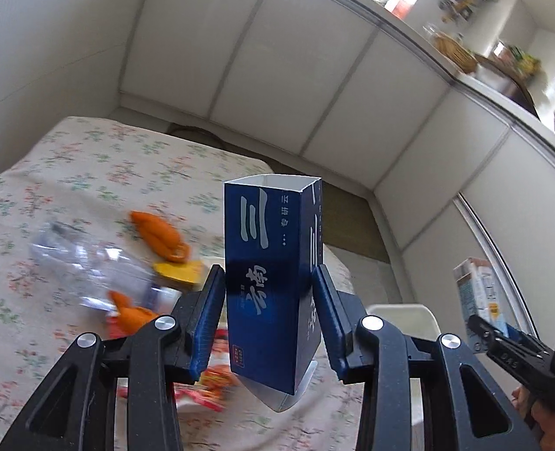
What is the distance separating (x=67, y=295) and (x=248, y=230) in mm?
253

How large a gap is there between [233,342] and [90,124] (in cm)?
48.5

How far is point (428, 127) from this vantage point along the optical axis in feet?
3.07

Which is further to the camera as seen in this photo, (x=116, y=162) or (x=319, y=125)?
(x=319, y=125)

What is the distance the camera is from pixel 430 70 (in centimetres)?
79.0

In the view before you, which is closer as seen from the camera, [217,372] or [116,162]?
[217,372]

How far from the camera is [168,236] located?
30.9cm

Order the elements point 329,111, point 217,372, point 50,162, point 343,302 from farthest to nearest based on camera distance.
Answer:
1. point 329,111
2. point 50,162
3. point 217,372
4. point 343,302

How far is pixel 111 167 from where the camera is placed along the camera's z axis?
351 millimetres

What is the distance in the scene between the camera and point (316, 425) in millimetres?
248

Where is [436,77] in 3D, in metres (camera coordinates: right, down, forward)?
(0.640, -0.571, 0.808)

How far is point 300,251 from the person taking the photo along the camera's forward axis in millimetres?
100

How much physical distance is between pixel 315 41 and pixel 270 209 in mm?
902

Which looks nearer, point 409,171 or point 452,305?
point 452,305

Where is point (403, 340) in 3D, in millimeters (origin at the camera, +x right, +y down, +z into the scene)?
(37, 34, 68)

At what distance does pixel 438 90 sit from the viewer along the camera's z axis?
848 millimetres

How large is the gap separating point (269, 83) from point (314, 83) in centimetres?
16.4

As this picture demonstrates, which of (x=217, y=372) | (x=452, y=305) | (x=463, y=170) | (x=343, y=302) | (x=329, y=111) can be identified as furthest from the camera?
(x=329, y=111)

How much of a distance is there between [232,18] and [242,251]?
2.970 ft

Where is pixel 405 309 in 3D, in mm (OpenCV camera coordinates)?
(246, 165, 462)

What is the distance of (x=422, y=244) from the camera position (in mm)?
848

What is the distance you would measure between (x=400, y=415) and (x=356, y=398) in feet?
1.05

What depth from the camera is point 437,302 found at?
70.9 centimetres
